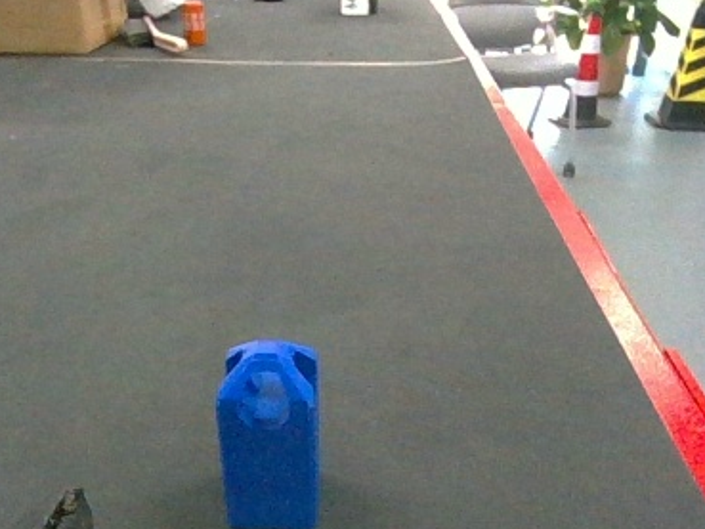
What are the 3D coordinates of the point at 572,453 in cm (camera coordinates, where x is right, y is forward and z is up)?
(12.7, 43.7, -11.0)

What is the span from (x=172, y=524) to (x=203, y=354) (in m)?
0.171

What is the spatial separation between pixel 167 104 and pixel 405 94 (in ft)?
1.195

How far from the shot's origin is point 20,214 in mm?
777

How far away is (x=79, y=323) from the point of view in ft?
1.880

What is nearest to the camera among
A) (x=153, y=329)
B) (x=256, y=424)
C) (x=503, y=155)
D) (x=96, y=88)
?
(x=256, y=424)

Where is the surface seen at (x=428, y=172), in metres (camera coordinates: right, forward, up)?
(0.089, 0.913, 0.105)

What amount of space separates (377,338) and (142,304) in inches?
7.59

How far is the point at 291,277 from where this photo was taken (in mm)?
652

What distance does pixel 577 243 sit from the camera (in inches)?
28.94

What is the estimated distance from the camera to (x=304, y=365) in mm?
367

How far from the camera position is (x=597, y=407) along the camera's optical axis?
47.9cm

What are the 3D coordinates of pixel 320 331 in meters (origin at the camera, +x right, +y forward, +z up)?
(-0.024, 0.567, -0.051)

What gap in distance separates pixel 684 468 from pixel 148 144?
0.768 metres

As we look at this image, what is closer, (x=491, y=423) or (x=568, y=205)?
(x=491, y=423)

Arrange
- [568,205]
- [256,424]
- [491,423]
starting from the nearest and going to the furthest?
1. [256,424]
2. [491,423]
3. [568,205]

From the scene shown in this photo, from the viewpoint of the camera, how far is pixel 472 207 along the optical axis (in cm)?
81.9

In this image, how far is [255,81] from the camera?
51.02 inches

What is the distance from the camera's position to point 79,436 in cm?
44.5

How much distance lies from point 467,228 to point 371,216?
9.7cm

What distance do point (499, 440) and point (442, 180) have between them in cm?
48.8

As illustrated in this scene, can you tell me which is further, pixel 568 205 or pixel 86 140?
pixel 86 140

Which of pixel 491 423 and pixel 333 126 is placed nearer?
pixel 491 423
